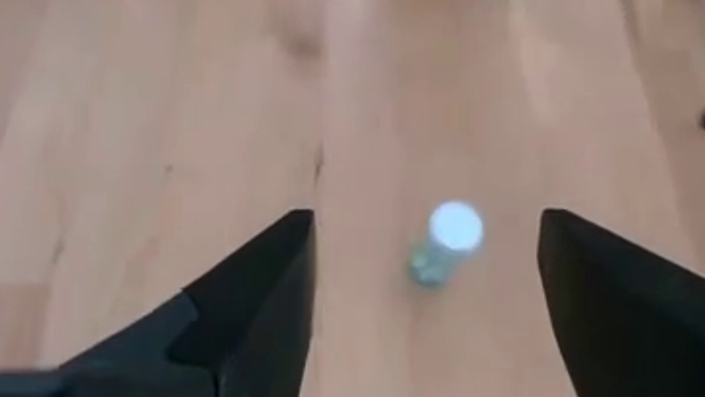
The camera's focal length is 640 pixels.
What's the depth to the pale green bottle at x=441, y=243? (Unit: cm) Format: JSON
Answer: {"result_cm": 31.3}
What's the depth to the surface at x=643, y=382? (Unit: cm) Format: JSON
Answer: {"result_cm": 7.8}
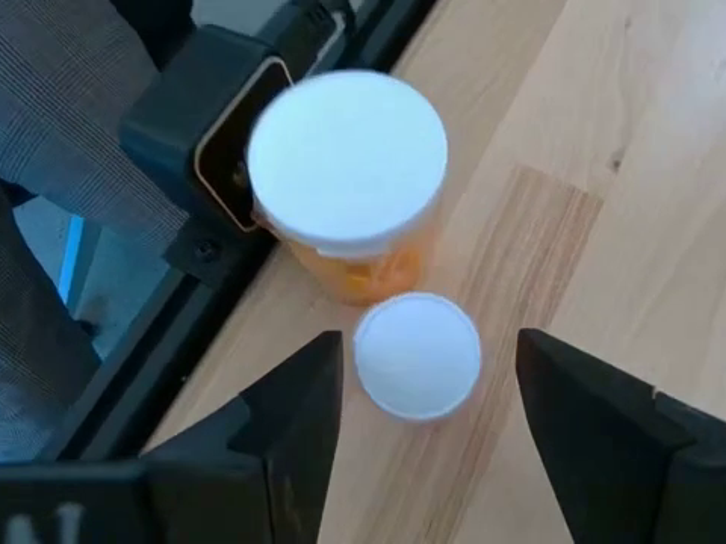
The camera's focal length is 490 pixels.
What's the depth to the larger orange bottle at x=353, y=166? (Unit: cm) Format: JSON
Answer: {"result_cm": 11.0}
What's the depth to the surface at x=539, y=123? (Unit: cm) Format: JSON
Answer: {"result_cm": 18.6}
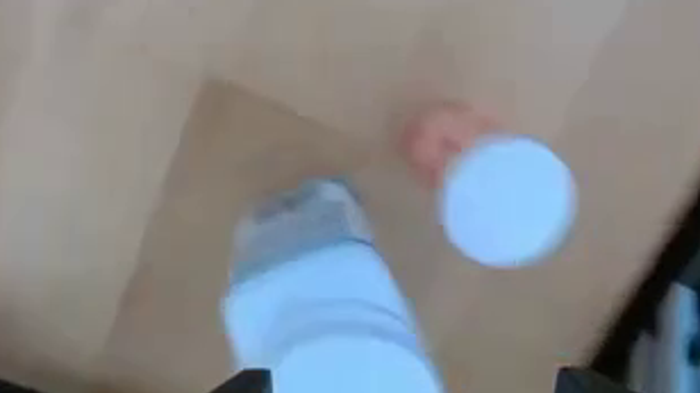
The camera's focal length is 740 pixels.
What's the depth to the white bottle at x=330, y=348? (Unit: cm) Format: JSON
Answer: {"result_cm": 12.9}
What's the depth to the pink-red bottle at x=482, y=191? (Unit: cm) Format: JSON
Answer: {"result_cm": 14.7}
